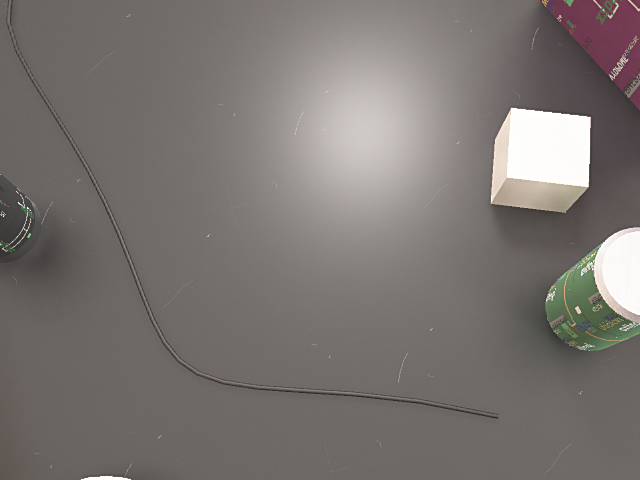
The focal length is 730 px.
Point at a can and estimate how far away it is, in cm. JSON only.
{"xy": [599, 295], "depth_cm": 48.2}
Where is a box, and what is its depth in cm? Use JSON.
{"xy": [541, 160], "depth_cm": 57.0}
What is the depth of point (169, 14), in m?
0.683
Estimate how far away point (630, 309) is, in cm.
47.3
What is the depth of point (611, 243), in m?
0.486
